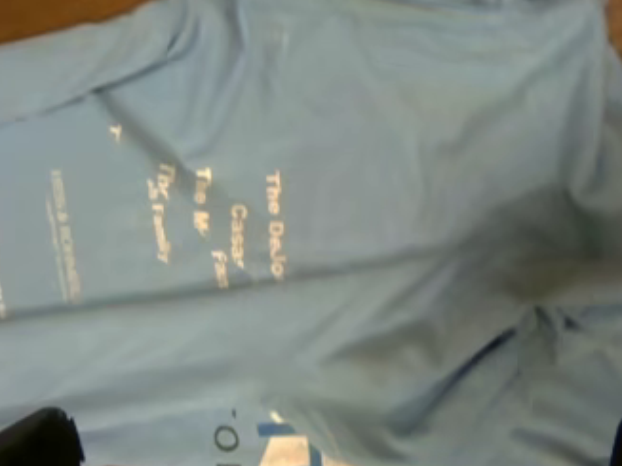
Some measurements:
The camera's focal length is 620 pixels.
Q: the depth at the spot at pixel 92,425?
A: approximately 38.0 centimetres
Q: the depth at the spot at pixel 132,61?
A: approximately 34.2 centimetres
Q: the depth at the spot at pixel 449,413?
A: approximately 31.9 centimetres
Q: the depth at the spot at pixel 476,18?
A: approximately 29.0 centimetres
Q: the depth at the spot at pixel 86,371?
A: approximately 37.7 centimetres
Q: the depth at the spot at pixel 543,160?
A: approximately 29.0 centimetres
